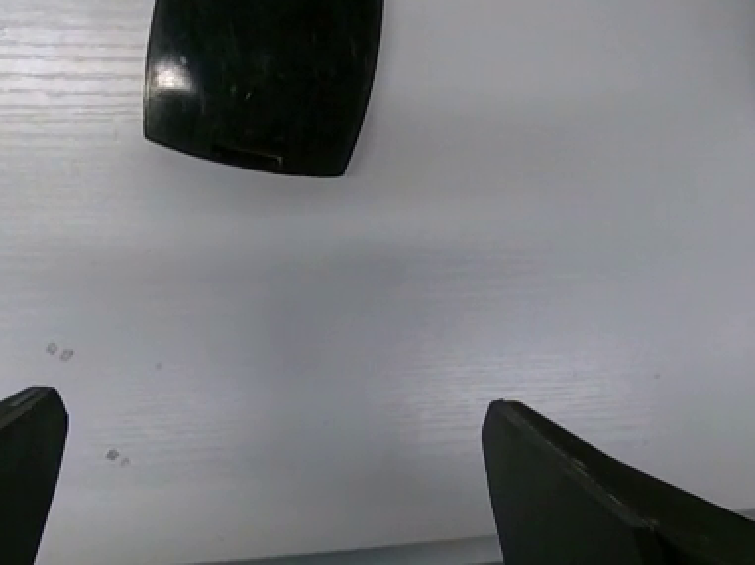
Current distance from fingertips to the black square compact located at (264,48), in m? 0.122
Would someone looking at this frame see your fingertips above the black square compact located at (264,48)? no
